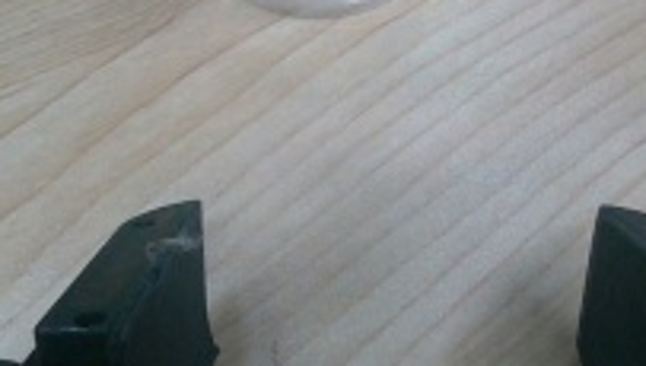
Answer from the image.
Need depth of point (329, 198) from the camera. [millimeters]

Point (329, 198) appears at a camera distance of 120 millimeters.

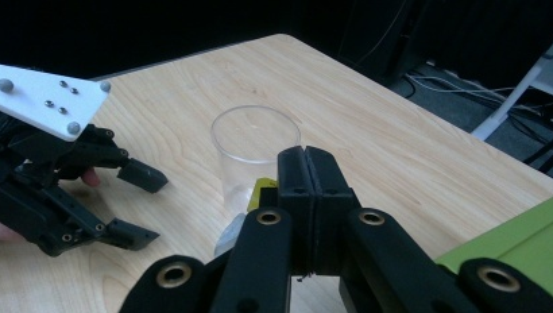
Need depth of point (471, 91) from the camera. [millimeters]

Point (471, 91) appears at a camera distance of 1768 millimeters.

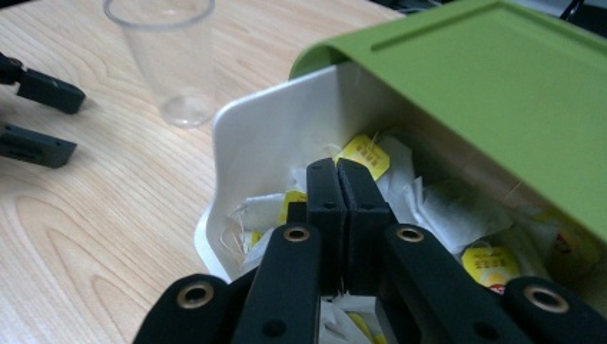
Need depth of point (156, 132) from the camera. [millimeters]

Point (156, 132) appears at a camera distance of 262 millimeters.

